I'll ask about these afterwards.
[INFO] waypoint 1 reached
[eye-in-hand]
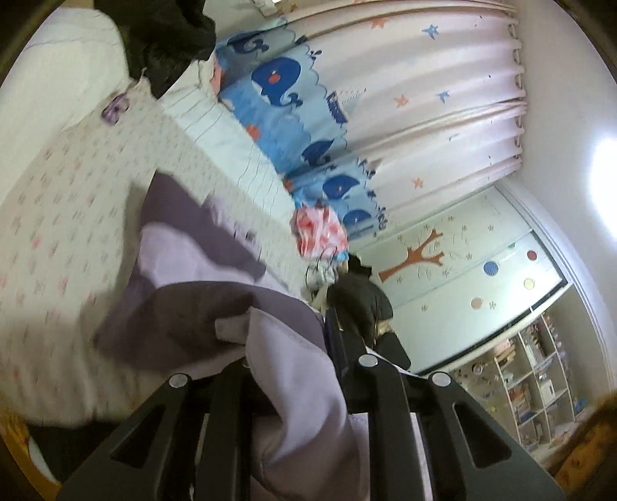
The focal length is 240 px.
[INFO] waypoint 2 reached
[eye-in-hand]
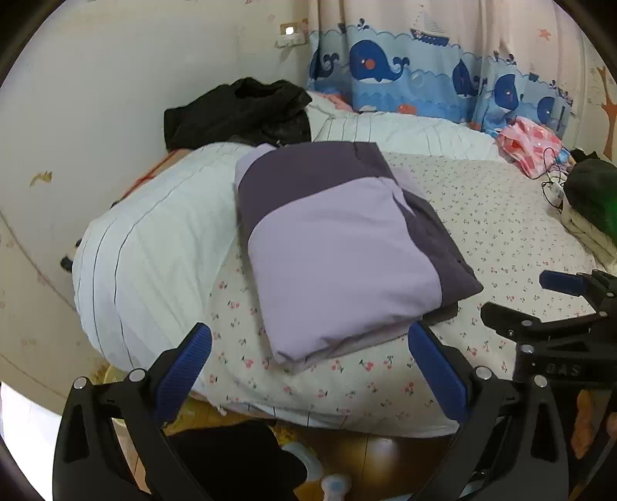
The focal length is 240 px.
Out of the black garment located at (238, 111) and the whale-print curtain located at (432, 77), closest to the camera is the black garment.
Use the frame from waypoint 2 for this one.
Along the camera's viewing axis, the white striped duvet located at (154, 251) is 30 centimeters out.
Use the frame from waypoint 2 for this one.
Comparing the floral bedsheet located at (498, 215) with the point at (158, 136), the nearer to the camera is the floral bedsheet located at (498, 215).
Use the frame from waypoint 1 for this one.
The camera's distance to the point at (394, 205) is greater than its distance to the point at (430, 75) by 75 centimeters.
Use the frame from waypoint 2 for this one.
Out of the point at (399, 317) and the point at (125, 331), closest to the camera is the point at (399, 317).
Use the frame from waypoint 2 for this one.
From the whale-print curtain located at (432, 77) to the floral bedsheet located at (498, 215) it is 81 centimeters.
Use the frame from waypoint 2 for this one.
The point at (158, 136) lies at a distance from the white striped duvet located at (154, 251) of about 54 centimeters.
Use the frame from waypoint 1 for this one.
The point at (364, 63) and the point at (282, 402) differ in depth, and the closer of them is the point at (282, 402).
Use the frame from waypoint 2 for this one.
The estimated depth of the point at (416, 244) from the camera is 24 centimeters.
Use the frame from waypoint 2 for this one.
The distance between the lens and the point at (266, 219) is 29 centimeters.
